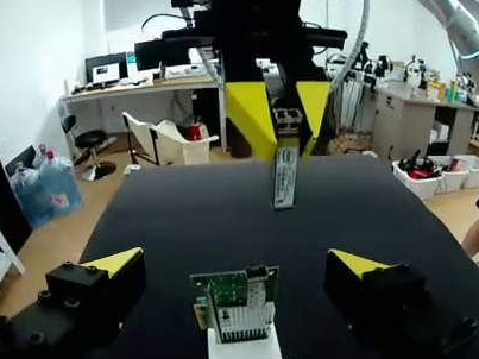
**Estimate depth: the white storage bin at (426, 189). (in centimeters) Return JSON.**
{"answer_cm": 149.4}

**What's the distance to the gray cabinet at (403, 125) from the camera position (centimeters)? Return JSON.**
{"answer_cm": 157.4}

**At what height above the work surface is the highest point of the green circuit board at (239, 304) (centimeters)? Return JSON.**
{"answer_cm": 15.2}

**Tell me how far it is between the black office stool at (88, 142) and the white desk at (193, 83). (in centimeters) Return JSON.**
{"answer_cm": 107.6}

